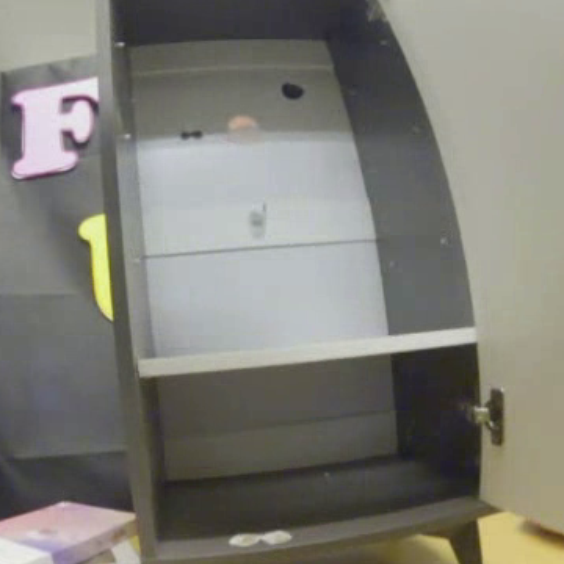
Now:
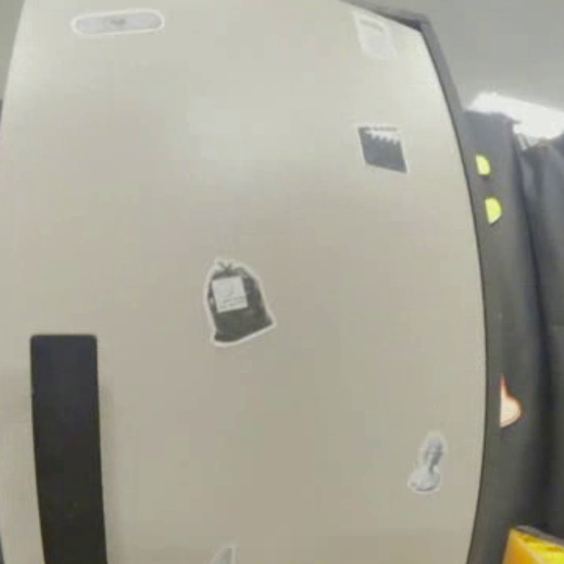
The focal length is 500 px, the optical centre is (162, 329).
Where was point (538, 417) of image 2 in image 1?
hidden
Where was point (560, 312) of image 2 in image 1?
hidden
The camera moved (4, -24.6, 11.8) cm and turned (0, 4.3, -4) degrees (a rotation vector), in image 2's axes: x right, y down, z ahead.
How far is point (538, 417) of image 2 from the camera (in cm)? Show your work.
In image 1: hidden, so can't triangulate
Depth ≈ 77.2 cm
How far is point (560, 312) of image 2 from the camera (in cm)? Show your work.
In image 1: hidden, so can't triangulate
Depth ≈ 83.0 cm
